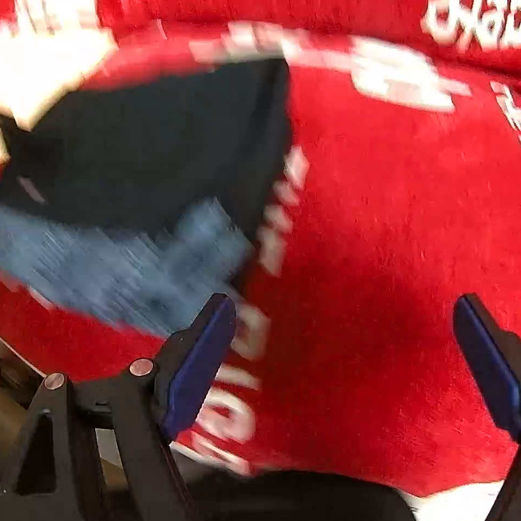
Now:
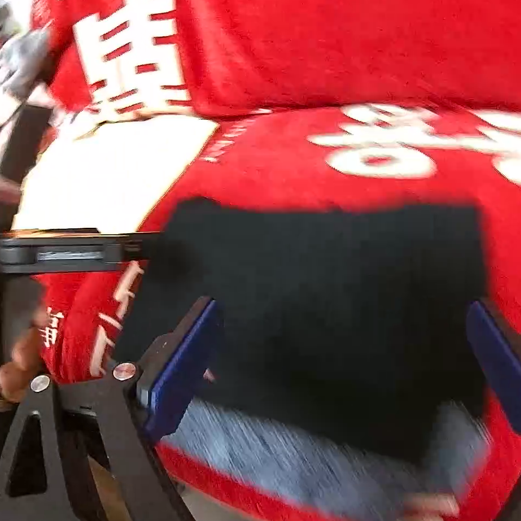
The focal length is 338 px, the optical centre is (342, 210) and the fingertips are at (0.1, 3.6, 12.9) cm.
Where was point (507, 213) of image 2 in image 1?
[343, 109]
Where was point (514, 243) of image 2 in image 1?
[346, 136]
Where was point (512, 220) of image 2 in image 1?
[348, 116]
